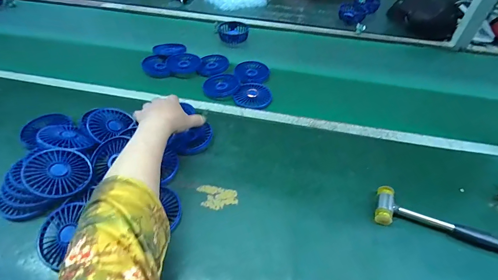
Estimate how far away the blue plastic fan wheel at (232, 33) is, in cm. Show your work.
Edge pixels: (216, 31), (248, 31)
Actual span: about 9.4 cm
Apparent span = 248 - 216 = 32 px
Focal length: about 280 px
Depth = focal length * actual span / apparent span = 280 * 9.4 / 32 = 82.2 cm
